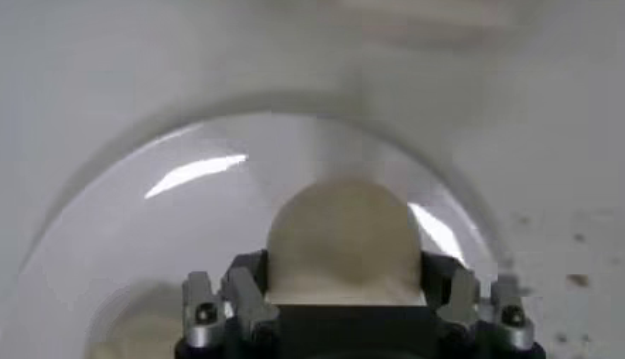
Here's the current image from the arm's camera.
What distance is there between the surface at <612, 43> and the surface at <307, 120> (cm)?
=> 26.2 cm
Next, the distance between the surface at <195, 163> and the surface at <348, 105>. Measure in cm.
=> 11.9 cm
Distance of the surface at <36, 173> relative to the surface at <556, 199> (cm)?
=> 38.1 cm
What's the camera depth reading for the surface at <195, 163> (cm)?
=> 32.1 cm
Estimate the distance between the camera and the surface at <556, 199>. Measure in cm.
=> 35.2 cm
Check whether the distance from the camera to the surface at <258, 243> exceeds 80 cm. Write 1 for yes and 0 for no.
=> 0
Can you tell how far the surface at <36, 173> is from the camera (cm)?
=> 32.3 cm
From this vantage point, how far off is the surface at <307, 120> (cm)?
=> 33.1 cm
